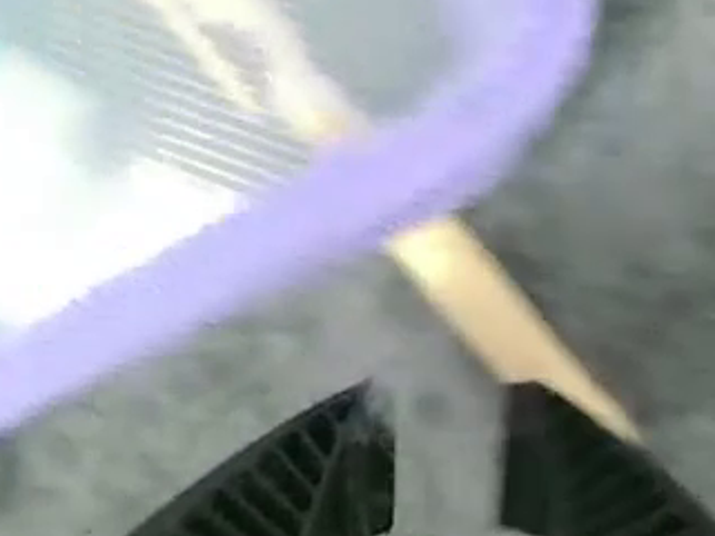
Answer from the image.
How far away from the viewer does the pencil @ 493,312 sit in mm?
158 mm
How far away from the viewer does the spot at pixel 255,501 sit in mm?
112 mm
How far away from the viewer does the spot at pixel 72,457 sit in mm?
171 mm
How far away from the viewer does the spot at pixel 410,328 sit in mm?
167 mm
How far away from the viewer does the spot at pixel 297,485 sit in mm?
114 mm
